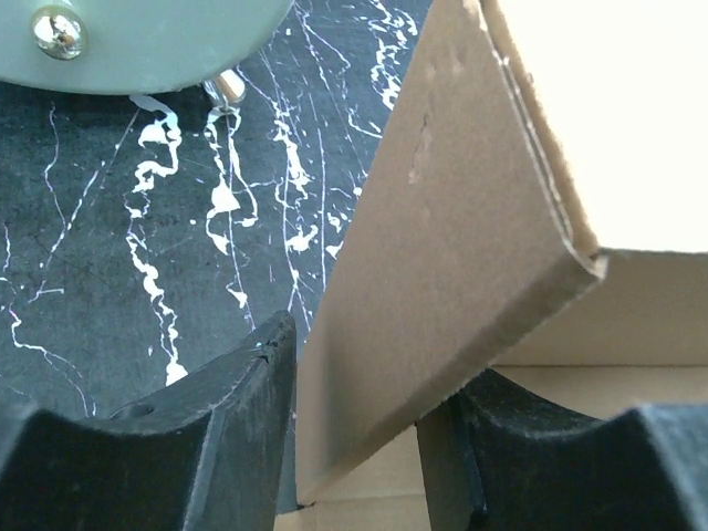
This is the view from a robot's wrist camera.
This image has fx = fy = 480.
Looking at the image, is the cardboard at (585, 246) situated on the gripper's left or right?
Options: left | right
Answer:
right
